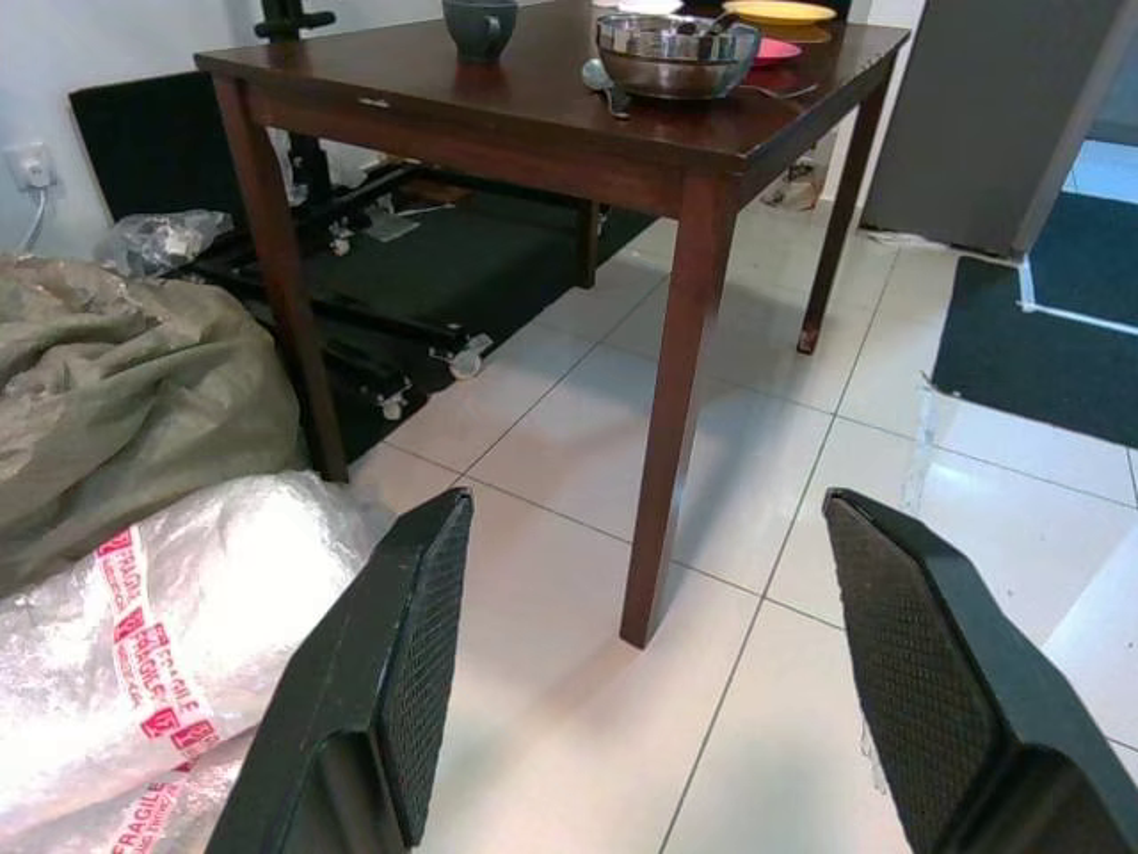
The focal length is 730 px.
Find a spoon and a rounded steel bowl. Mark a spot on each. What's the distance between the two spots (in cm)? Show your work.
Spoon: pixel (596, 77), depth ≈ 76.4 cm
Rounded steel bowl: pixel (676, 54), depth ≈ 66.6 cm
Gap across the image ≈ 7.3 cm
Depth gap = 76.4 - 66.6 = 9.8 cm
Distance = sqrt(gap across the image^2 + depth gap^2) = sqrt(7.3^2 + 9.8^2) = 12.2 cm
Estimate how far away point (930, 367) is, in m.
1.567
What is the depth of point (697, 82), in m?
0.684
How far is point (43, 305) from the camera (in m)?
0.923
